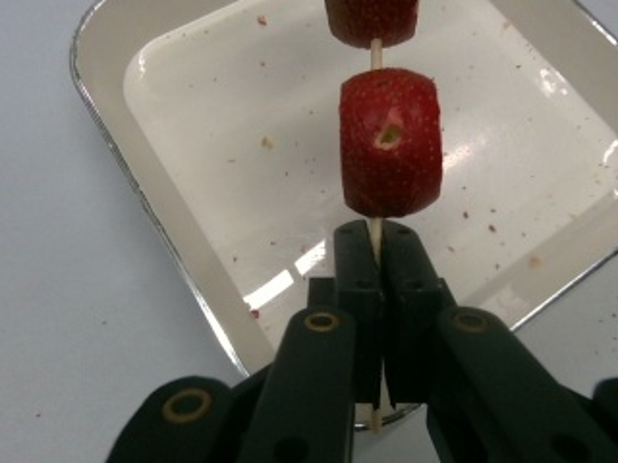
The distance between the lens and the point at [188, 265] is 108 millimetres.
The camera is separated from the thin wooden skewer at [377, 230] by 92 millimetres.
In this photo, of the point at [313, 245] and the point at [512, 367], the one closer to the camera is the point at [512, 367].
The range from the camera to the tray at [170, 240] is 108 millimetres.
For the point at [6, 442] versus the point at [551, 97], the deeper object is the point at [551, 97].
